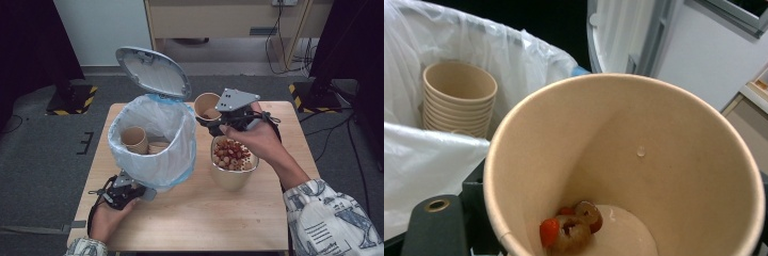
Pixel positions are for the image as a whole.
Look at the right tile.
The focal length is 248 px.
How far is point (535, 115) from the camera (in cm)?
8.8
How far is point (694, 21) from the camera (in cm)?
140.2
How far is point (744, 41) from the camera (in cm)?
122.6
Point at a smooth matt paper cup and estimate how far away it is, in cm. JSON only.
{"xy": [663, 148], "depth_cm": 10.8}
